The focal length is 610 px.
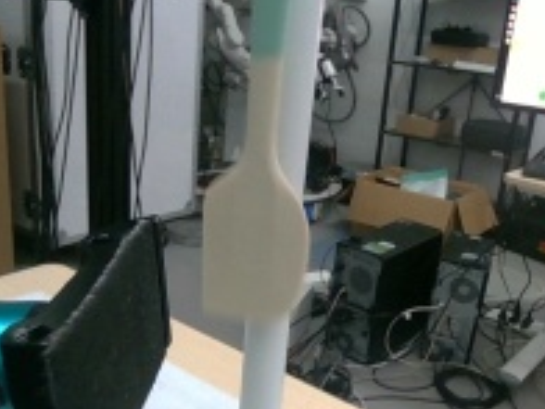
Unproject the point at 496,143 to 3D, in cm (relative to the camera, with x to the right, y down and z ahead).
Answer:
(113.9, -31.0, 301.0)

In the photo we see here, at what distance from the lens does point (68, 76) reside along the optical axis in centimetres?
187.0

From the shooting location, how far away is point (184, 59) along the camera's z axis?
269.8 cm

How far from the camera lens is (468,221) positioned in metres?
2.673

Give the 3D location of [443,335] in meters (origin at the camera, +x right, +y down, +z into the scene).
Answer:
(0.539, 0.411, 1.852)

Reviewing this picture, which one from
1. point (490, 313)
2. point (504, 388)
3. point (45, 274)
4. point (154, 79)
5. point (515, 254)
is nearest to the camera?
point (45, 274)

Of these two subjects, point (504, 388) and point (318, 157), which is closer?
point (504, 388)

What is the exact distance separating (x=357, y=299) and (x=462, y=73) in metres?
2.029

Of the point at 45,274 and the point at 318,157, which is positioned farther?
the point at 318,157

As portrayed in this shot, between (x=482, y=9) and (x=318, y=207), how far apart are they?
1.403 m

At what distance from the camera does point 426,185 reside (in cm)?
287.9

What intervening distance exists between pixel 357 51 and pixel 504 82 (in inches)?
78.42

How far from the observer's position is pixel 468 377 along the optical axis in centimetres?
181.7

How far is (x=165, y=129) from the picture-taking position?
2.701 meters

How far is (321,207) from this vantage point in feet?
10.927

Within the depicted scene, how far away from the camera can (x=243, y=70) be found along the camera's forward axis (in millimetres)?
3117

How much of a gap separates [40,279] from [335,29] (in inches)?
114.37

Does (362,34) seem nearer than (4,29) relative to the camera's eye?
No

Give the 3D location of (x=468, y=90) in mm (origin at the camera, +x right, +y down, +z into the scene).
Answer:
(1113, -644, 3377)

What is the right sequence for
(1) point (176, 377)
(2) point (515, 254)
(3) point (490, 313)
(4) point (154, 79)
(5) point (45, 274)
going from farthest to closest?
(2) point (515, 254), (4) point (154, 79), (3) point (490, 313), (5) point (45, 274), (1) point (176, 377)

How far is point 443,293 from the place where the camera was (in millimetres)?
1812

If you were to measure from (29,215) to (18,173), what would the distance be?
16.0 cm

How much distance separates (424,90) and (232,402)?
326.2 centimetres
